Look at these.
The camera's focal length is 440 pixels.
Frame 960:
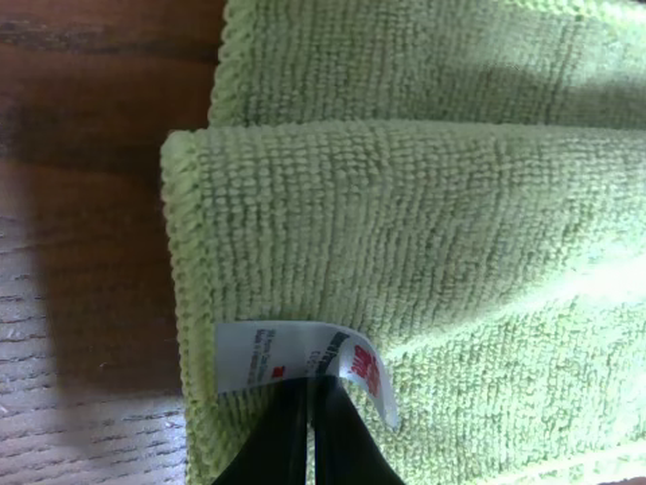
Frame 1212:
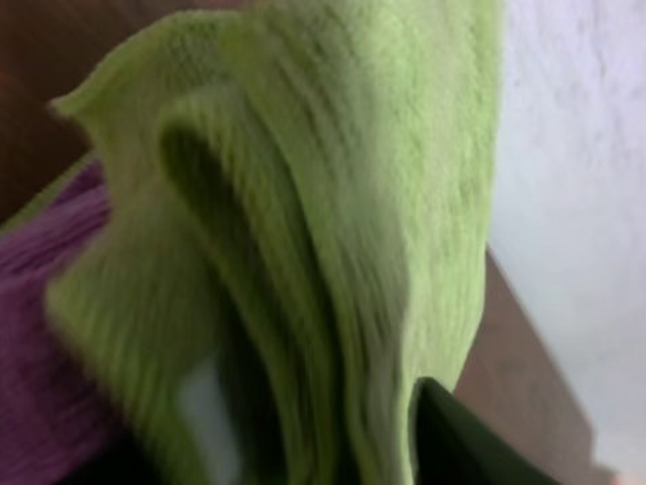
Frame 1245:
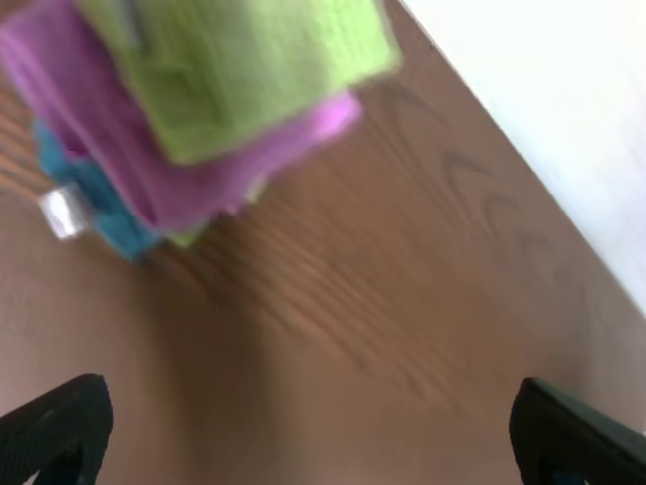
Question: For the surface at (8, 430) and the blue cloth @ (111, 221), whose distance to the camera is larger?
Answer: blue cloth @ (111, 221)

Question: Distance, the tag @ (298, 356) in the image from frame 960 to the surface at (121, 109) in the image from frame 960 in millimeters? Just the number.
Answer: 53

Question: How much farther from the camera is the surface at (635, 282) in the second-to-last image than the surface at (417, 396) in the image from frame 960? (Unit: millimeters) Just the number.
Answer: 425

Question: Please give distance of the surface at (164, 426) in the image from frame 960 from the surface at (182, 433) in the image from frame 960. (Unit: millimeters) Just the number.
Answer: 4

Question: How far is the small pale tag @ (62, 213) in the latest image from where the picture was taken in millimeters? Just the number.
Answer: 206

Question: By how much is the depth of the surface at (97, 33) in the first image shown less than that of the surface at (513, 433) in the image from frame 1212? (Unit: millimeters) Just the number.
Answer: 571

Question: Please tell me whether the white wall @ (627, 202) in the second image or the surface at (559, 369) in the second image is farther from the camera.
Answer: surface at (559, 369) in the second image

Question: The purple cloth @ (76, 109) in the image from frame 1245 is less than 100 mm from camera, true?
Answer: No

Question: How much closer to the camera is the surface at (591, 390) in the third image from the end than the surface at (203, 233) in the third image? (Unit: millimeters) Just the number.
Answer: 194

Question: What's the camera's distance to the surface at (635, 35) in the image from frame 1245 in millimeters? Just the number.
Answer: 438

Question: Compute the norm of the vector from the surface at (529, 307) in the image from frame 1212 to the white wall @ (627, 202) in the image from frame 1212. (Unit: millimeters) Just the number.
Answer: 267

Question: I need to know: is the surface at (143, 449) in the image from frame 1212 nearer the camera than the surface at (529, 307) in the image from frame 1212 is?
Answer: Yes

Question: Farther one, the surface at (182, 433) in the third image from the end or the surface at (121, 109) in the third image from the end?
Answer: surface at (182, 433) in the third image from the end

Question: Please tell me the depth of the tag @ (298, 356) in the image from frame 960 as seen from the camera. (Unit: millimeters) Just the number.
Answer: 83

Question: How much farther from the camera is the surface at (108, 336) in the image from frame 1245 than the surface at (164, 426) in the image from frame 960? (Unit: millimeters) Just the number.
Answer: 180

